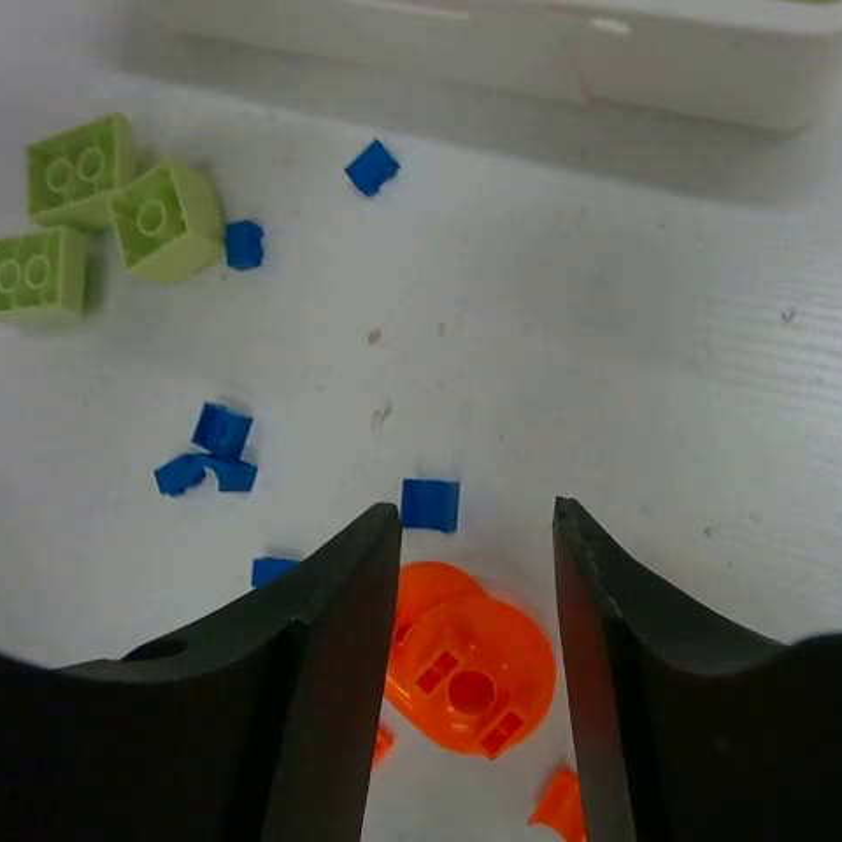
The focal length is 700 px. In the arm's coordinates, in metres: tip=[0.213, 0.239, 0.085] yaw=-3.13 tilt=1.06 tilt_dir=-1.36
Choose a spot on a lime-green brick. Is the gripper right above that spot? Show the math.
Lime-green brick: pixel (81, 167)
Going straight down, the gripper lands at: (558, 520)
Gap right in the picture ≈ -0.175 m
Gap up in the picture ≈ 0.135 m
Picture right, in the arm's axes = (cos(yaw), sin(yaw)) = (cos(-3.13), sin(-3.13)) = (-1.000, -0.012)
Picture up, in the arm's axes = (-sin(yaw), cos(yaw)) = (0.012, -1.000)
Move = gap right × picture right + gap up × picture up = -0.175 × (-1.000, -0.012) + 0.135 × (0.012, -1.000) = (0.177, -0.133) m
Target = tip + move = (0.213, 0.239) + (0.177, -0.133) = (0.390, 0.106) m
Length of the move = √(0.177² + (-0.133)²) = 0.221 m
Lined up (within 0.02 m)? 0.221 ≥ 0.02, so no
